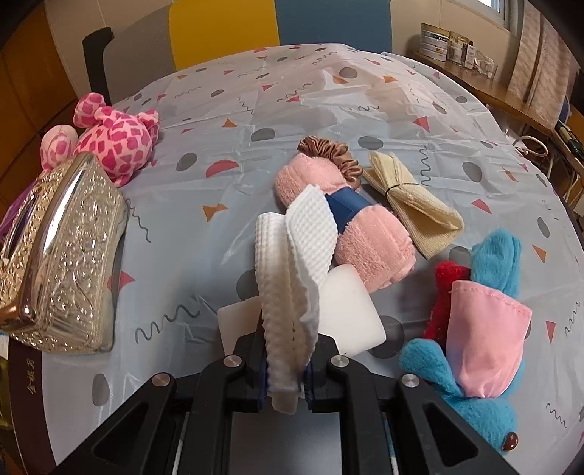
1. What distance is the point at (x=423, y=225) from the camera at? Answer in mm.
around 171 mm
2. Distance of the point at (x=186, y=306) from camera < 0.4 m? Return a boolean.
true
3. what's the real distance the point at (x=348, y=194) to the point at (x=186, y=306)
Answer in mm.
around 148 mm
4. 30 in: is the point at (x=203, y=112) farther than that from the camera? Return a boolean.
false
